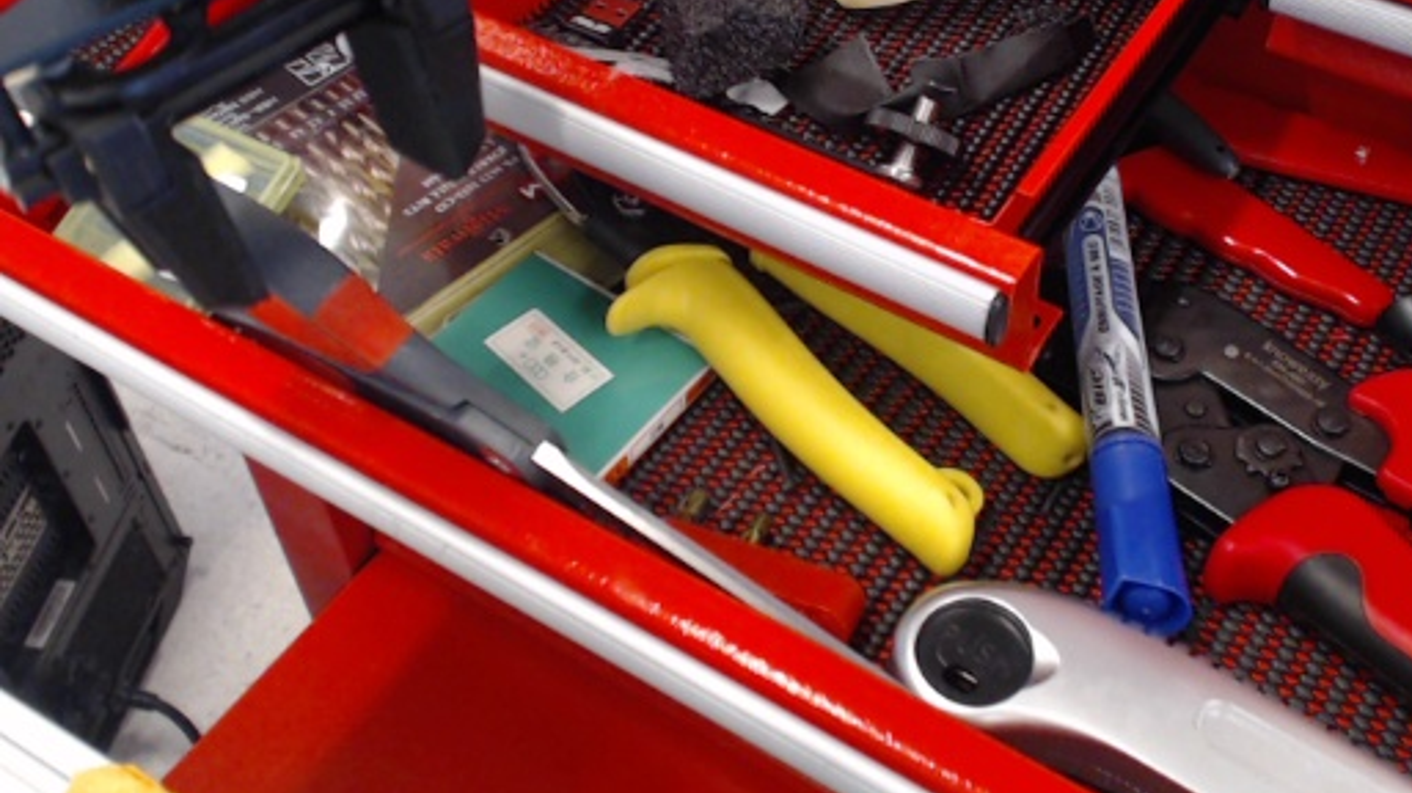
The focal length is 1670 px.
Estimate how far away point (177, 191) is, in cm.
30.2
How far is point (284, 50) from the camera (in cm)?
31.9
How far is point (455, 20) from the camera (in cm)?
33.4
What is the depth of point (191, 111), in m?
0.309
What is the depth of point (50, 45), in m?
0.284
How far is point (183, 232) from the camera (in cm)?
30.6
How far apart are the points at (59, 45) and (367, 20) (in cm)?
6.0
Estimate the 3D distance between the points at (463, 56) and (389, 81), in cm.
2.4
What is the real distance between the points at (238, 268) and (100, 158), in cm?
3.6
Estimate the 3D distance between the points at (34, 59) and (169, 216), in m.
0.036
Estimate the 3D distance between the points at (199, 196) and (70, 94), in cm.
2.8
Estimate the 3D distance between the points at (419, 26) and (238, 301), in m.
0.063
